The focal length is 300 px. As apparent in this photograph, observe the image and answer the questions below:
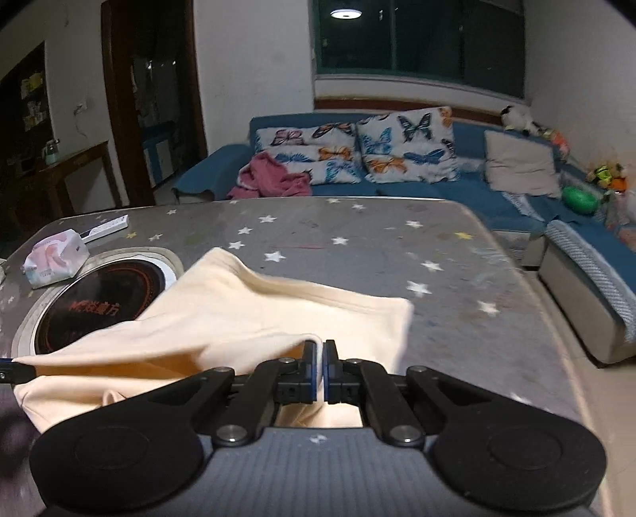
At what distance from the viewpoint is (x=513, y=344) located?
0.254 m

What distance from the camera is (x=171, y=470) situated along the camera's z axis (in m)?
0.040

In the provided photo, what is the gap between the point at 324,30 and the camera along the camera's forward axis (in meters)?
1.886

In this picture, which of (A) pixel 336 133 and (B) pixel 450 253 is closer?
(B) pixel 450 253

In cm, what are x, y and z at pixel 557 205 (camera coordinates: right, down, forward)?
(146.6, -42.9, 133.1)

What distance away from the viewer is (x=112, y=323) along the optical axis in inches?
12.15

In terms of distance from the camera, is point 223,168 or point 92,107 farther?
point 92,107

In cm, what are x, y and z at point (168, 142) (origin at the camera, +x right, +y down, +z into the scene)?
(-175.9, -155.8, 290.7)

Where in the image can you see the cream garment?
[247,313]

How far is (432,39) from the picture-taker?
1856 mm

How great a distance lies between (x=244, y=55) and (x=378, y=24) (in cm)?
126.7

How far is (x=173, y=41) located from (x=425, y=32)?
124.17 inches

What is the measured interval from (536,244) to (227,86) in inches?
84.44

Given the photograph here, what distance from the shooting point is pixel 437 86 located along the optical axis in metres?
1.956

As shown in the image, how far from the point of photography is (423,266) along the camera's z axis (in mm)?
374

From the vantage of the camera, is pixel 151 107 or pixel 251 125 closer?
pixel 251 125

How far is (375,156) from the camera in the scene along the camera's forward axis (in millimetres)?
1638

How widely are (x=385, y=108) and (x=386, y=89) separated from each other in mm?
332
